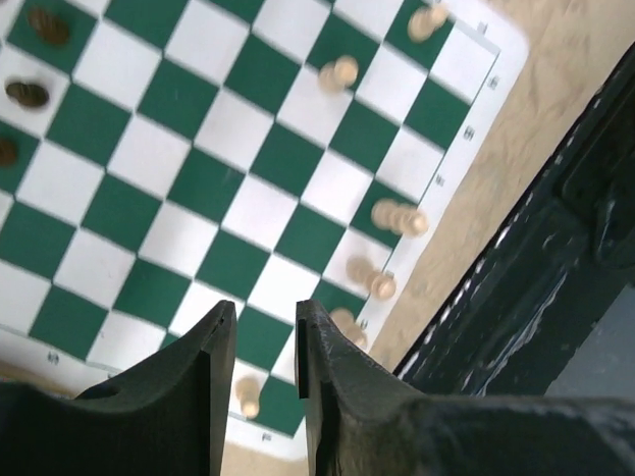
* **the board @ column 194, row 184 horizontal side vs hand:** left
* **the pale pawn @ column 376, row 279 lateral offset from the jaws (centimetres; count left as positive):** -5
* **the pale pawn @ column 376, row 279 forward offset from the fingertips along the gripper's axis (centimetres):** 7
* **depth at the board (centimetres):** 26
